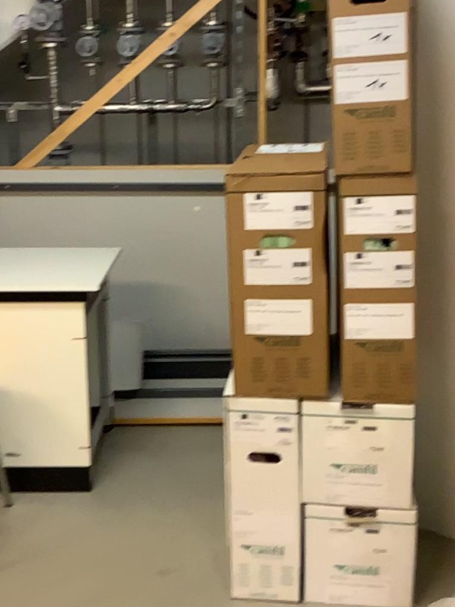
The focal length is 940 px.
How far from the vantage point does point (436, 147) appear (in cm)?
267

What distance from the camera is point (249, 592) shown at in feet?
8.97

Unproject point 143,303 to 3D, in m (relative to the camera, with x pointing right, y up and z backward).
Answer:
(-0.39, 0.00, -4.41)

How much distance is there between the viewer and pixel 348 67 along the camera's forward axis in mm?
2327

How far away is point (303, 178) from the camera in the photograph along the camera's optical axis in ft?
8.29

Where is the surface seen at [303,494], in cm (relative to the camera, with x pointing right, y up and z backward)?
(21, -52, -265)

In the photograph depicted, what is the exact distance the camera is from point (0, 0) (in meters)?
4.71

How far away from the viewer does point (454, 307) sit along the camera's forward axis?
2.80m

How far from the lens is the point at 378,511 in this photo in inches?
104

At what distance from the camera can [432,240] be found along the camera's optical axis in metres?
2.77

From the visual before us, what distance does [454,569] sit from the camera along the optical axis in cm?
290

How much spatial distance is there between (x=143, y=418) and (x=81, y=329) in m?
0.77

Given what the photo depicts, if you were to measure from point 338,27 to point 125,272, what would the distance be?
7.47 ft

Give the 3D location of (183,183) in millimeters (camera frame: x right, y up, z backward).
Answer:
(-201, 548, -4271)
